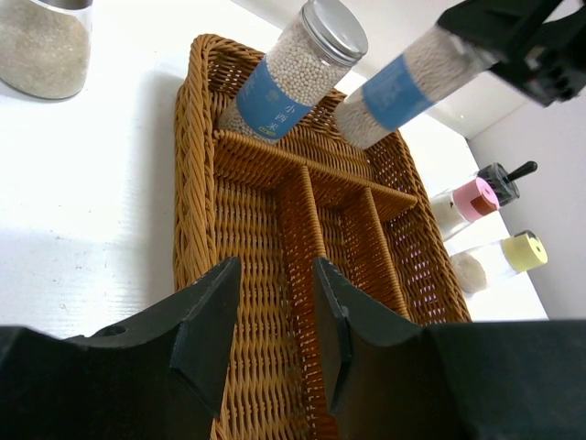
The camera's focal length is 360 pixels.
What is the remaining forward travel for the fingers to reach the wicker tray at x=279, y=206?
Approx. 149 millimetres.
